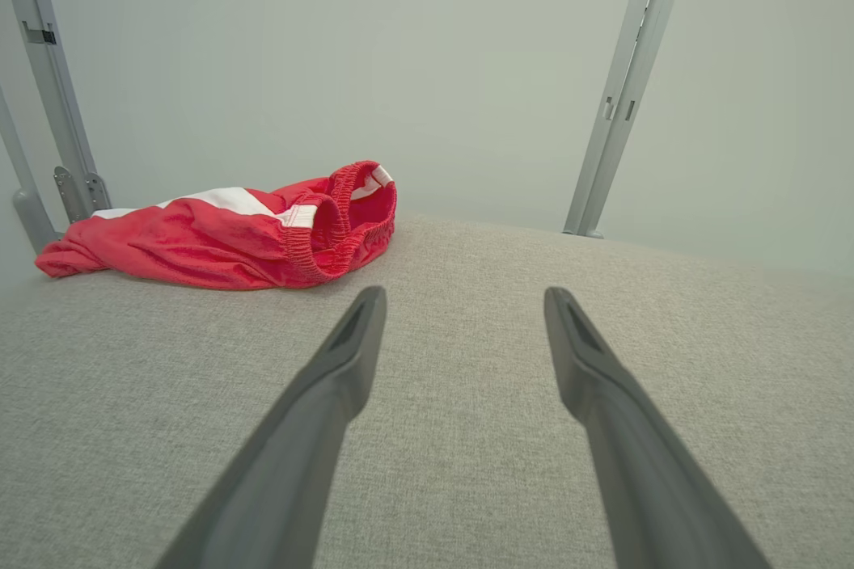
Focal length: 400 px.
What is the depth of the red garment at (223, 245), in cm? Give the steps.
Physical size ≈ 28.1 cm
Edges: (54, 277), (394, 213)
Apparent size = √((394 − 54)² + (277 − 213)²) = 346 px
Distance from the camera = focal length × physical size ÷ apparent size = 400 × 28.1 ÷ 346 = 32.5 cm
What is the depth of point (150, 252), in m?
0.307
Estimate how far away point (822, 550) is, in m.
0.189
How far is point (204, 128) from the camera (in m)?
0.731
